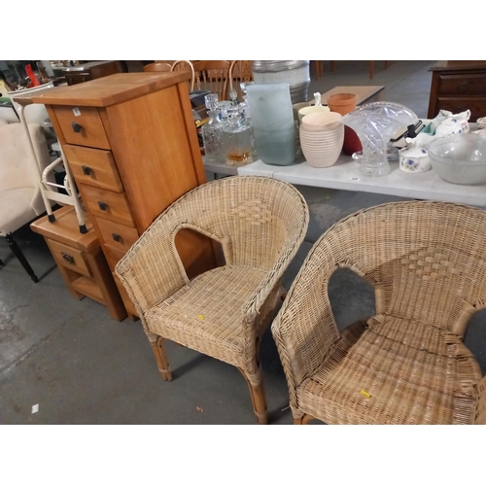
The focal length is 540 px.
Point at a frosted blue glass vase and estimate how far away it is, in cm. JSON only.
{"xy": [272, 122], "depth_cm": 186.8}
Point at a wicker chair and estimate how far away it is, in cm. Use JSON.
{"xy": [225, 289], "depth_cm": 191.6}
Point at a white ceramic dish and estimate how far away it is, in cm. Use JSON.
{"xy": [414, 159], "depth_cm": 173.2}
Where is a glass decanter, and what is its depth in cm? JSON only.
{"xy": [213, 131], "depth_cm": 212.5}
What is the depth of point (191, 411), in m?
1.880
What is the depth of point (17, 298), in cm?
255.0
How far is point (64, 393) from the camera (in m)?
2.016
